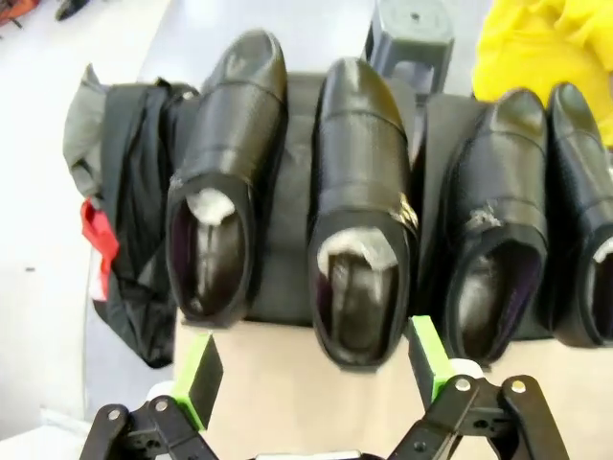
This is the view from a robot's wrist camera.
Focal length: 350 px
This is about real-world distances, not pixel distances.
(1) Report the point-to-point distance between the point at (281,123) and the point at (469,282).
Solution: 217 millimeters
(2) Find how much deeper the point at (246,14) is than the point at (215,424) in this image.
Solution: 1164 millimeters
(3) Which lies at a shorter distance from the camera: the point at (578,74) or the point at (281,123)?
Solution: the point at (281,123)
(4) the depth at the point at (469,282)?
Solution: 281 millimeters
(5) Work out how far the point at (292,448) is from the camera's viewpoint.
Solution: 368 millimeters
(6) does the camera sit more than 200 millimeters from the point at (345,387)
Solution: yes
